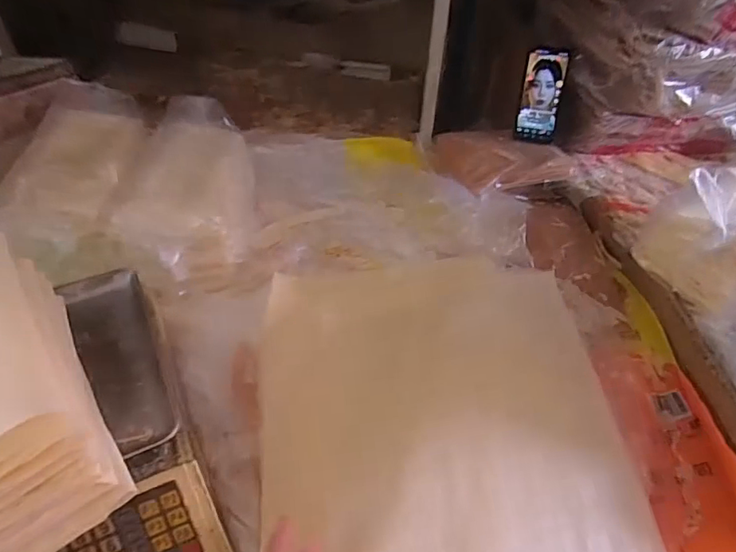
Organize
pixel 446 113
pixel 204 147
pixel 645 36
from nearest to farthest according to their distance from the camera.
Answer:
pixel 204 147
pixel 645 36
pixel 446 113

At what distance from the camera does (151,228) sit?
2.025 ft

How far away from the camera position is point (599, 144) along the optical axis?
35.84 inches

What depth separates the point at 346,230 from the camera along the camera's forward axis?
77.7 cm

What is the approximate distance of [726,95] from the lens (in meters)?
0.866

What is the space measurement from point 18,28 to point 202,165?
104.4 centimetres

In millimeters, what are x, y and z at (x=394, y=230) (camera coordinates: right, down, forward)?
(43, -66, 766)

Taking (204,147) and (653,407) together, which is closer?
(653,407)

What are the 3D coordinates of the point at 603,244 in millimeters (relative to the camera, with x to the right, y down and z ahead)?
(385, -49, 791)

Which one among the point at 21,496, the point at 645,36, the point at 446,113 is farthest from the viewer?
the point at 446,113

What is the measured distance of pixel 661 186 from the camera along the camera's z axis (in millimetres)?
860

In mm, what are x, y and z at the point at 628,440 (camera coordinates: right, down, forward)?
(310, 196, 553)

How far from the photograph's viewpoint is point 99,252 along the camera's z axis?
0.669m

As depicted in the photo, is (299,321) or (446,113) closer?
(299,321)

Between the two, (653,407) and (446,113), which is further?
(446,113)

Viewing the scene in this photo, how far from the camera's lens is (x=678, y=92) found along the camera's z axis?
0.843 meters

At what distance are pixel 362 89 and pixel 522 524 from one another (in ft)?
3.335

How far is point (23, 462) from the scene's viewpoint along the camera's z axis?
1.086ft

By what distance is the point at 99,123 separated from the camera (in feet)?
2.492

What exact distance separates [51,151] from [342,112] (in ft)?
1.903

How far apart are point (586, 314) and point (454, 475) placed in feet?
1.165

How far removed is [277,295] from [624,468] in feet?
1.482

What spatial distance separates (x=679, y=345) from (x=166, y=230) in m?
0.642
